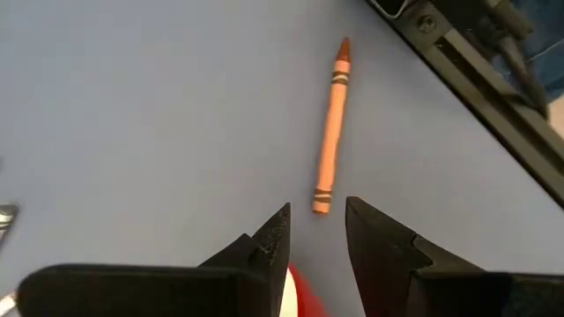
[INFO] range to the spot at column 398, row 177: 0.149 m
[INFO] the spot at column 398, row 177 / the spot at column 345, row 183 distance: 0.027 m
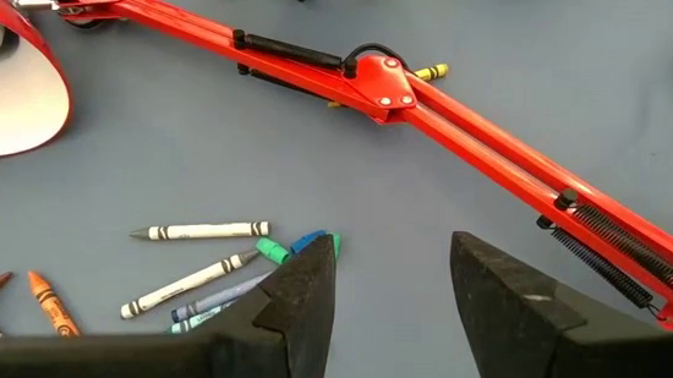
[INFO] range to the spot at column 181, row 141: 0.286 m
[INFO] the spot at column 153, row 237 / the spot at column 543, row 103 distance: 0.288 m
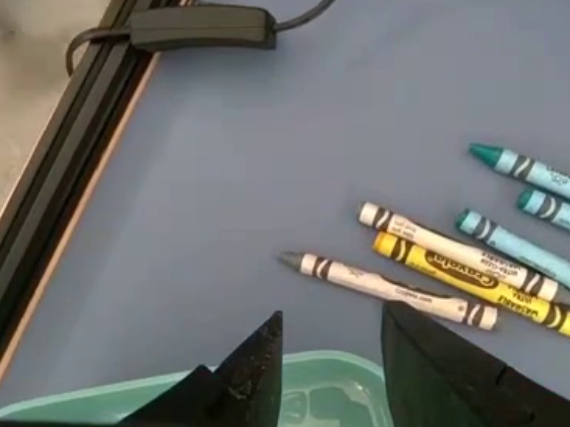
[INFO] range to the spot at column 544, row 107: 0.205 m
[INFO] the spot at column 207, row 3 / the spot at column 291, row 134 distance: 0.063 m
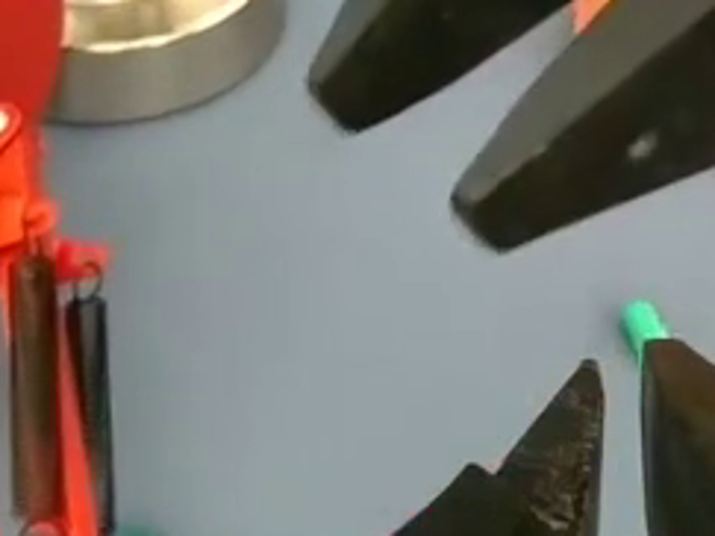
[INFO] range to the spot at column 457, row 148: 0.340 m
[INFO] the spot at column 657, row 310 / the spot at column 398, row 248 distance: 0.087 m
